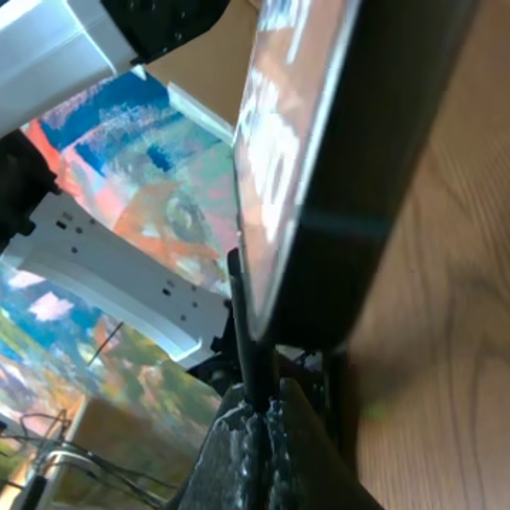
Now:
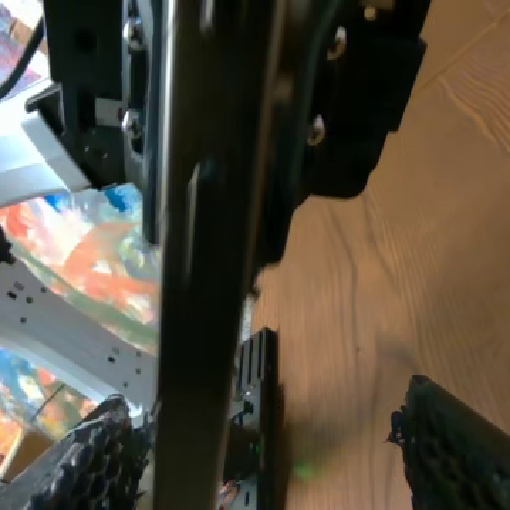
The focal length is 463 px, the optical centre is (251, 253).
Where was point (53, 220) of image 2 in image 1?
[98, 185]
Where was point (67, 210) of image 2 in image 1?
[112, 174]
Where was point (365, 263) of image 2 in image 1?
[428, 192]
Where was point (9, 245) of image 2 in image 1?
[54, 176]
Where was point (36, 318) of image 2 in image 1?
[87, 250]
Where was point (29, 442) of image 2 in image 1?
[92, 408]
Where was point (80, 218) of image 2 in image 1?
[124, 181]
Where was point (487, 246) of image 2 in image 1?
out of view
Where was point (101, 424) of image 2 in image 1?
on the gripper
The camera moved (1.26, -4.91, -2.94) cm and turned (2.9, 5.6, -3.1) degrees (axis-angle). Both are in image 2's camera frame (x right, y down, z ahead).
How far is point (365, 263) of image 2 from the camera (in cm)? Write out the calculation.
Same point in image 1: (428, 192)
Lens distortion: small
Without the rotation = (428, 192) rotated by (-2.9, -5.6, 3.1) degrees = (379, 225)
Parallax in y = 225 - 263 = -38 px
Pixels from centre = 225 - 253 = -28 px
Depth = (focal length × move down - pixels from centre × move ahead) / parallax = (463 × (-4.91) - (-28) × (-2.94)) / (-38) = (-2273.33 - 82.32) / (-38) = -2355.65 / (-38) = 62.0 cm
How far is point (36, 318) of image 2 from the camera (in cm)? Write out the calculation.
Same point in image 1: (87, 250)
Lens distortion: small
Without the rotation = (87, 250) rotated by (-2.9, -5.6, 3.1) degrees = (34, 263)
Parallax in y = 263 - 318 = -55 px
Pixels from centre = 263 - 253 = 10 px
Depth = (focal length × move down - pixels from centre × move ahead) / parallax = (463 × (-4.91) - 10 × (-2.94)) / (-55) = (-2273.33 - (-29.4)) / (-55) = -2243.93 / (-55) = 40.8 cm
